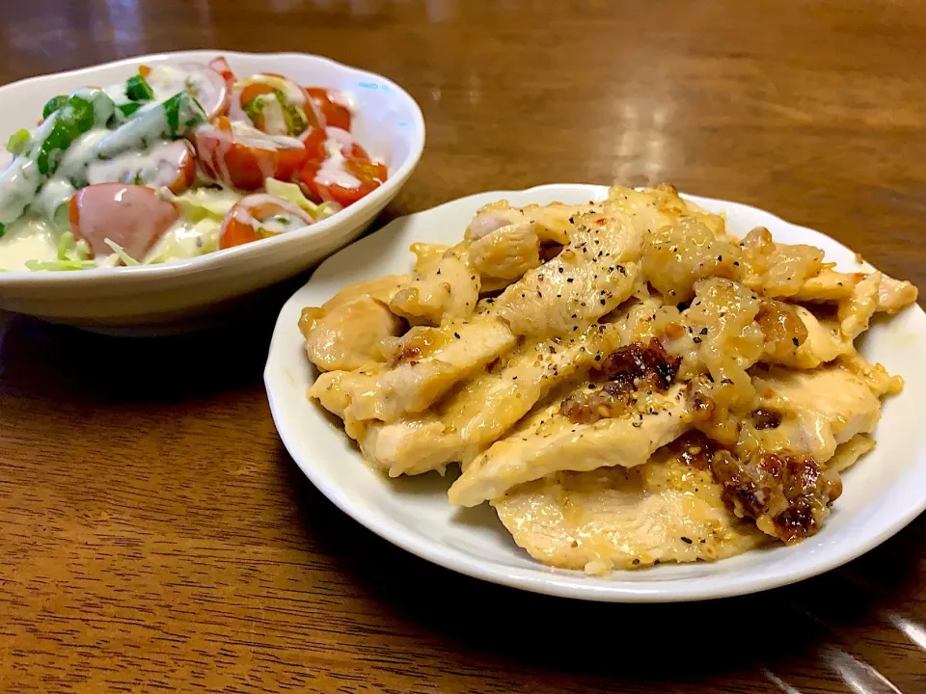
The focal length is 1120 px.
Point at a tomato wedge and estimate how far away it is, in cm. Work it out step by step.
Pixel: (246, 155)
Edge pixels: (194, 146), (304, 162)
Apparent size = sqrt((304 - 194)^2 + (162 - 146)^2) = 111 px
Actual size: about 3.8 cm
Depth = focal length * actual size / apparent size = 1120 * 3.8 / 111 = 38.3 cm
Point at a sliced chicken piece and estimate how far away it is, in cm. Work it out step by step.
Pixel: (625, 518)
Edge pixels: (500, 518), (768, 539)
Apparent size = sqrt((768 - 500)^2 + (539 - 518)^2) = 269 px
Actual size: about 7.0 cm
Depth = focal length * actual size / apparent size = 1120 * 7.0 / 269 = 29.1 cm
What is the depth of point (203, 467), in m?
0.33
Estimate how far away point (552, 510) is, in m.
0.29
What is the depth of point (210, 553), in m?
0.30
